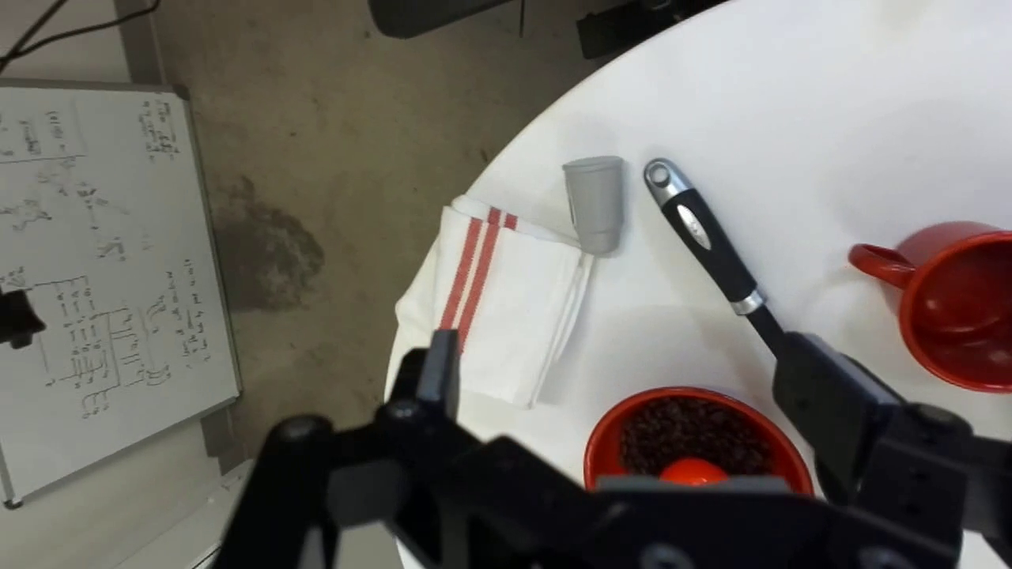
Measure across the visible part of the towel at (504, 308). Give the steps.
True size ~ 14.4 cm
Endpoints: (422, 268), (567, 338)
Size in pixels = sqrt((567 - 422)**2 + (338 - 268)**2) = 161 px
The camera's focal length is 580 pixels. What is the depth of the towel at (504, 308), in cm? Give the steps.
Depth = focal length * true size / size in pixels = 580 * 14.4 / 161 = 51.9 cm
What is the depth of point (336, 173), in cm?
150.2
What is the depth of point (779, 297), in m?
0.435
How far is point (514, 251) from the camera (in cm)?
47.8
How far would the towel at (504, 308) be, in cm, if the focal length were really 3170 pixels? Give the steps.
Depth = focal length * true size / size in pixels = 3170 * 14.4 / 161 = 283.5 cm
